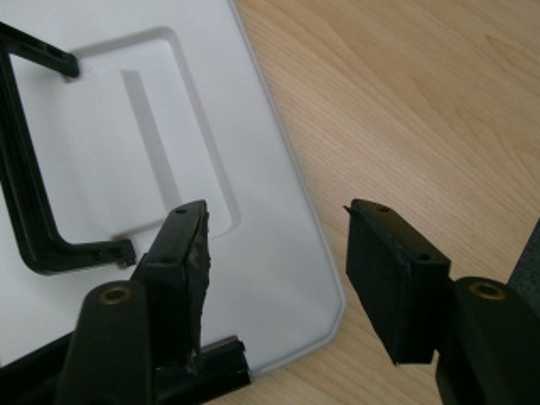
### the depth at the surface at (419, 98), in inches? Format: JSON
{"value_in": 8.8}

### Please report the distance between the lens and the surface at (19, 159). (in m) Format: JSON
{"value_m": 0.124}

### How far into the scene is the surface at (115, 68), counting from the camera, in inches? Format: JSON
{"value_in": 7.1}

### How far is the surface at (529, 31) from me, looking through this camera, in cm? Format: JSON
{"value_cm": 24.0}

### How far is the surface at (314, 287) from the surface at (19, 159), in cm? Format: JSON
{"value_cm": 13.6}

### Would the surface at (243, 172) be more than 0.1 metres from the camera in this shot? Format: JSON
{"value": true}

